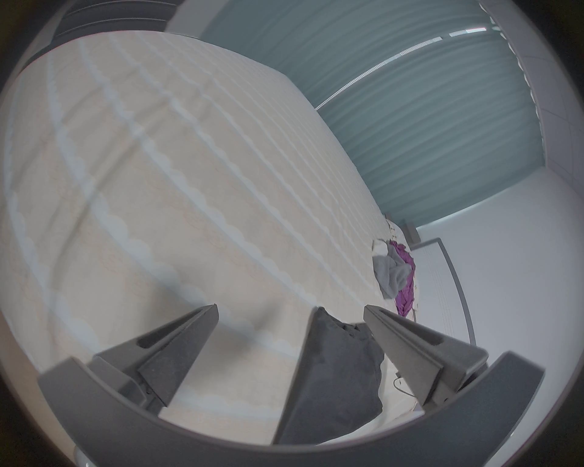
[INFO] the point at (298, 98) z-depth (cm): 76.7
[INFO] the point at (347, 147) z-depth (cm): 134.0
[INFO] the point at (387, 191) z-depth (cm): 147.6
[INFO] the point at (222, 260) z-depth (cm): 14.9
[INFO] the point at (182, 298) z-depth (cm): 10.9
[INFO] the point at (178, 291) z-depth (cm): 10.9
